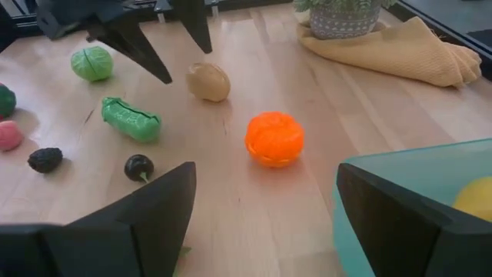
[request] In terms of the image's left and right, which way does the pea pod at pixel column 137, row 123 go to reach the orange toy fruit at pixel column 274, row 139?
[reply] right
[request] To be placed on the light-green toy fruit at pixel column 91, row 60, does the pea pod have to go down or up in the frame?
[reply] up
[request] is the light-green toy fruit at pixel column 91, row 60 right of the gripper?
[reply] No
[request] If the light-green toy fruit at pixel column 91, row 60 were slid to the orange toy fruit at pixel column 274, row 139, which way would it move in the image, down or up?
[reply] down
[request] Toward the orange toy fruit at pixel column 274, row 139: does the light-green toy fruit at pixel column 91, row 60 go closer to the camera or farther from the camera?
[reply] closer
